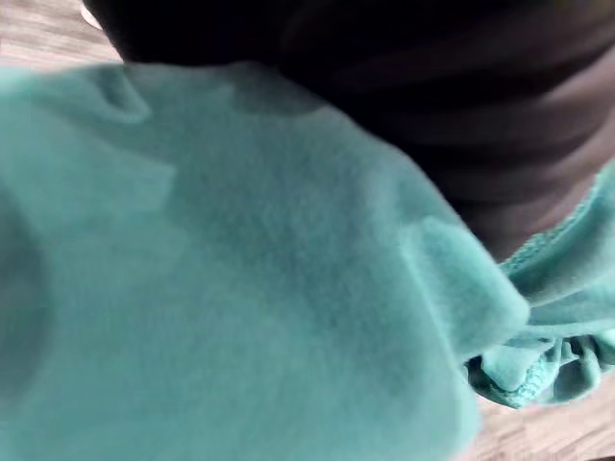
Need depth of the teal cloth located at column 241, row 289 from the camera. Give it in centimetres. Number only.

5.4

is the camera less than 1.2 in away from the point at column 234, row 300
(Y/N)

N.

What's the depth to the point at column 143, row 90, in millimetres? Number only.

57

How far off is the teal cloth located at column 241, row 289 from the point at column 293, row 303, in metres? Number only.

0.010

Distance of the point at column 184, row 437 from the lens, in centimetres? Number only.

4.5

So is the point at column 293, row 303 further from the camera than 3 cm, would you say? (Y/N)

Y.

